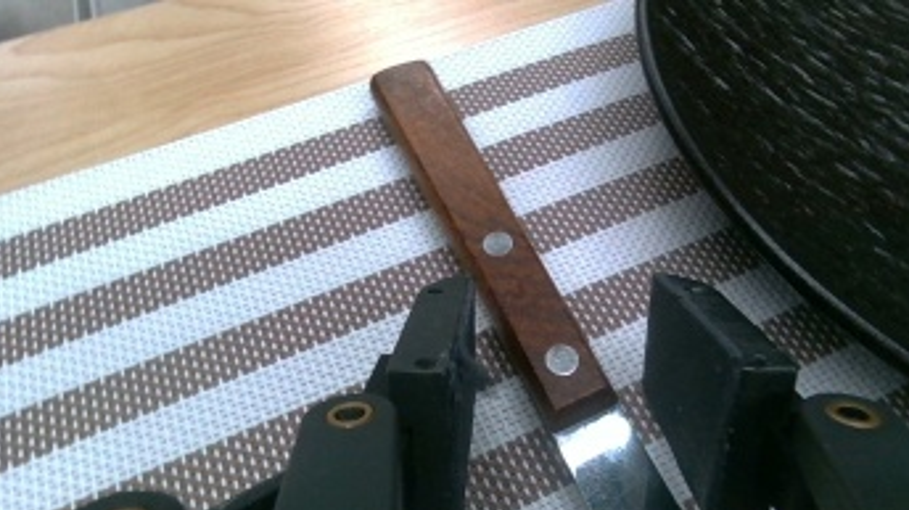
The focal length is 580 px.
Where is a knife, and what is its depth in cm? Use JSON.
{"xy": [519, 310], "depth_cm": 10.8}
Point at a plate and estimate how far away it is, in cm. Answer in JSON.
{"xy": [897, 173], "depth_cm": 11.9}
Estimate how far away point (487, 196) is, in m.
0.121
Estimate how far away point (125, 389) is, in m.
0.110
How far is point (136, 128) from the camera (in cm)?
17.9
